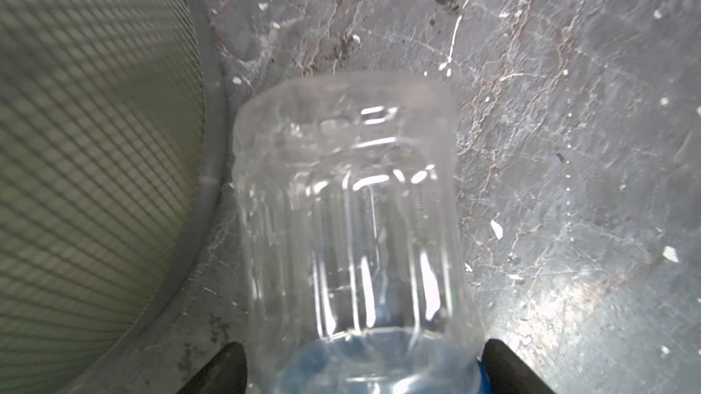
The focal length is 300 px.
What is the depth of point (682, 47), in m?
0.112
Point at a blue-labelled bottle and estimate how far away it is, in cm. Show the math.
Location: (392, 284)
Endpoints: (250, 291), (463, 268)
Apparent size = √((463 - 250)² + (291 - 268)²) = 214 px
Real size ≈ 8.7 cm
Distance = focal length · real size / apparent size = 300 · 8.7 / 214 = 12.2 cm
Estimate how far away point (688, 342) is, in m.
0.109
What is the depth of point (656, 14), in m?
0.113
